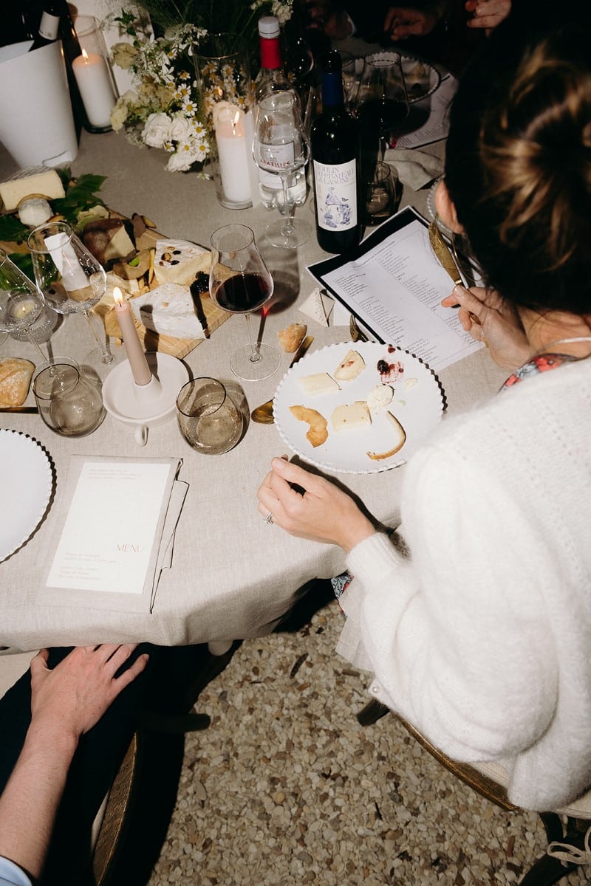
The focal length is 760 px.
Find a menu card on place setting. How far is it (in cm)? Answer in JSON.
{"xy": [400, 292], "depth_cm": 105.4}
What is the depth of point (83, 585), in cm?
82.1
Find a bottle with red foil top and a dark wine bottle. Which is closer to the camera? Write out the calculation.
Bottle with red foil top: at (261, 89), depth ≈ 115.7 cm
Dark wine bottle: at (335, 165), depth ≈ 97.3 cm
Depths: 97.3 < 115.7
Closer: dark wine bottle
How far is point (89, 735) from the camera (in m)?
0.946
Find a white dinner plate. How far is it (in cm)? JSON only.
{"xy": [363, 439], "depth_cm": 89.0}
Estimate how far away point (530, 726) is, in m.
0.720
